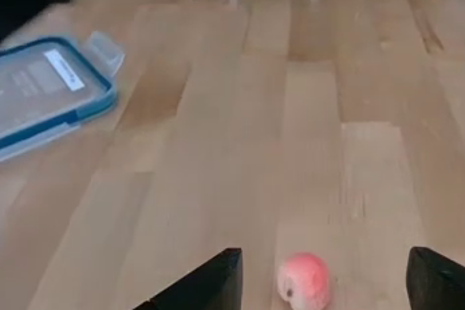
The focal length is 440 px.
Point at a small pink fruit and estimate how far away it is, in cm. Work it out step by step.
Position in the image: (306, 282)
Opposite edges: (278, 284), (330, 284)
Span in the image = 330 - 278 = 52 px
Physical span ≈ 2.8 cm
Depth = focal length * physical span / span in the image = 440 * 2.8 / 52 = 23.7 cm
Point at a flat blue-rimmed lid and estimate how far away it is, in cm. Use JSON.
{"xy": [3, 104], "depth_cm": 38.4}
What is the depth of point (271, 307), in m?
0.241
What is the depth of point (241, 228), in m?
0.281
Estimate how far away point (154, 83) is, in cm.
40.8
